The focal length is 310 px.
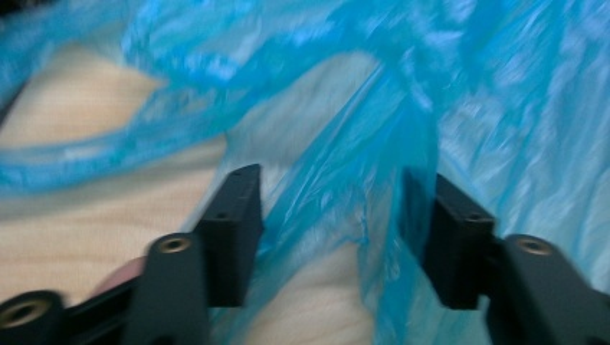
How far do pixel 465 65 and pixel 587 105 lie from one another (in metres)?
0.060

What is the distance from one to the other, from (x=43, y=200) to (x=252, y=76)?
0.096m

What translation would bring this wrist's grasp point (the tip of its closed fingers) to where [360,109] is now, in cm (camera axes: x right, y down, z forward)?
(1.4, -3.4, 2.0)

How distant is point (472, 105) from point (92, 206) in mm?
170

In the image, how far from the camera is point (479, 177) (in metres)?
0.118

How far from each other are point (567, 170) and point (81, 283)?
188 mm

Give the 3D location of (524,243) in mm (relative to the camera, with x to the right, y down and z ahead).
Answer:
(47, 15, 67)

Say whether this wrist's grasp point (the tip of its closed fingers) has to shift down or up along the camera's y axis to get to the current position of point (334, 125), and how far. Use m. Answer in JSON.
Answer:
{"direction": "up", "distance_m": 0.026}

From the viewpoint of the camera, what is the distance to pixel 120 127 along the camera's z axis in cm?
13.4

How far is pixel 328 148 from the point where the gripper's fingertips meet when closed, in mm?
17

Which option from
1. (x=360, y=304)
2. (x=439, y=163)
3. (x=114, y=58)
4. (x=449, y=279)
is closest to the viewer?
(x=449, y=279)

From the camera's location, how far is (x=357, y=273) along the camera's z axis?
9.3 cm

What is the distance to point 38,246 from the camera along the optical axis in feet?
0.363

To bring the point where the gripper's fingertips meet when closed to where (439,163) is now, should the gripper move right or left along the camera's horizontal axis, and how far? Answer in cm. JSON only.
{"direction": "right", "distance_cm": 4.3}

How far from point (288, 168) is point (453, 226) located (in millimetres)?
60

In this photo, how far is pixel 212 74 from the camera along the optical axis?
13.7 centimetres

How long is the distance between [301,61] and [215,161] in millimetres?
67

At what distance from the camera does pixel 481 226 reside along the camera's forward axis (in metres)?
0.069

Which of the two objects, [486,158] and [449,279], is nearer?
[449,279]

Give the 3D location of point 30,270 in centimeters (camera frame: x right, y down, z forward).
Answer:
(-9.4, 3.4, 10.6)

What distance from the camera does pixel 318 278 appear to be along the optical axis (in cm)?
10.4

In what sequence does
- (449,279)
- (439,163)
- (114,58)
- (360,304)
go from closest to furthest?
(449,279), (360,304), (439,163), (114,58)

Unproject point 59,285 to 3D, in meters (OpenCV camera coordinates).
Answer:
(-0.083, 0.038, 0.105)

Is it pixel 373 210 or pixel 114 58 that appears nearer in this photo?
pixel 373 210

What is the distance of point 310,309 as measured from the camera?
4.10 inches

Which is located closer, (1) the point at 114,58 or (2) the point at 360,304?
(2) the point at 360,304

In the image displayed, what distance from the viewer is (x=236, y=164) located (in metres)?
0.115
